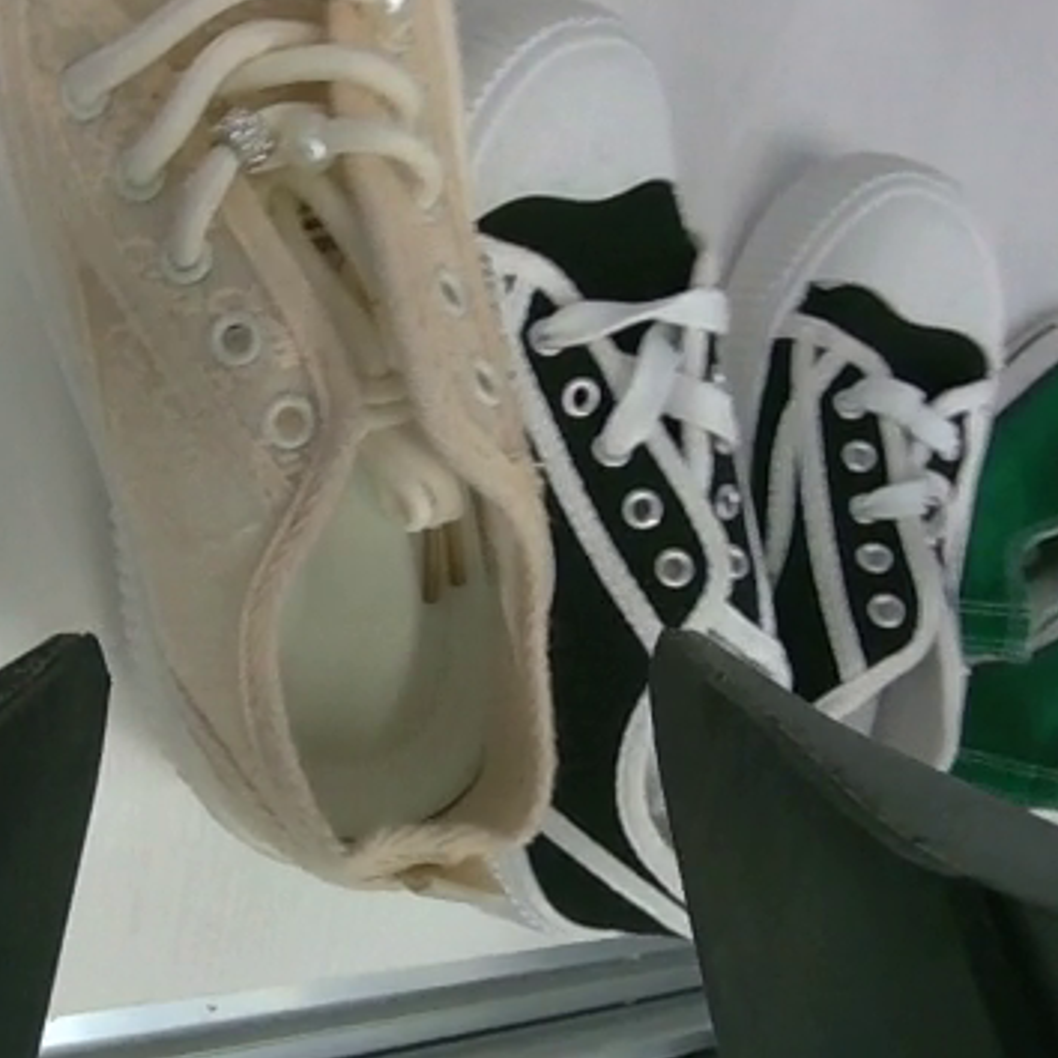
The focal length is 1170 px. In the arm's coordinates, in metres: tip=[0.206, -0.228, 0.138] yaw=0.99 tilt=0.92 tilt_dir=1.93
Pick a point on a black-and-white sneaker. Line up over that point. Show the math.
Black-and-white sneaker: pixel (611, 300)
Where the gripper would land: (158, 577)
Offset right in the picture ≈ 0.128 m
Offset up in the picture ≈ 0.046 m
Picture right, in the arm's axes = (cos(yaw), sin(yaw)) = (cos(0.99), sin(0.99)) = (0.549, 0.836)
Picture up, in the arm's axes = (-sin(yaw), cos(yaw)) = (-0.836, 0.549)
Move = offset right * picture right + offset up * picture up = 0.128 * (0.549, 0.836) + 0.046 * (-0.836, 0.549) = (0.032, 0.132) m
Target = tip + move = (0.206, -0.228) + (0.032, 0.132) = (0.238, -0.096) m
Length of the move = sqrt(0.032^2 + 0.132^2) = 0.136 m
Lined up before moving (within 0.02 m)? 0.136 >= 0.02, so no
